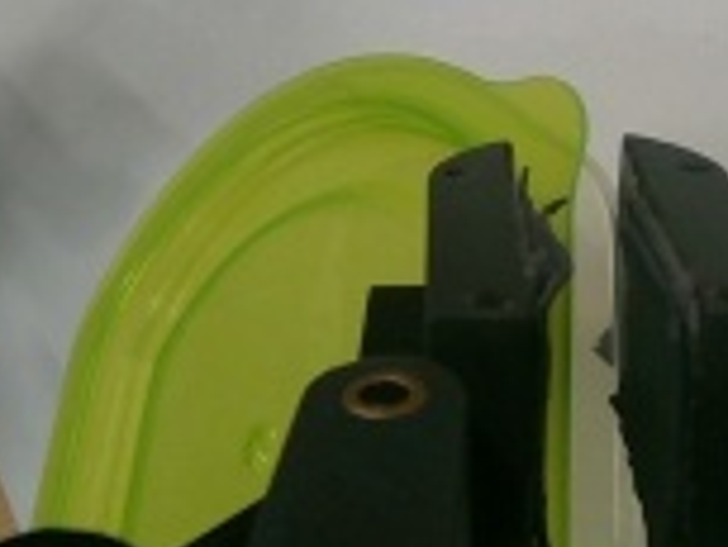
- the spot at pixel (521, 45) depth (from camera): 225 millimeters
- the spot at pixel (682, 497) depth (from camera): 78 millimeters
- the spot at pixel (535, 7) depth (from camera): 227 millimeters
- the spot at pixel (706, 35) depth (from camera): 196 millimeters
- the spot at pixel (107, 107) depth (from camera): 318 millimeters
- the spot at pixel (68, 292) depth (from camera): 291 millimeters
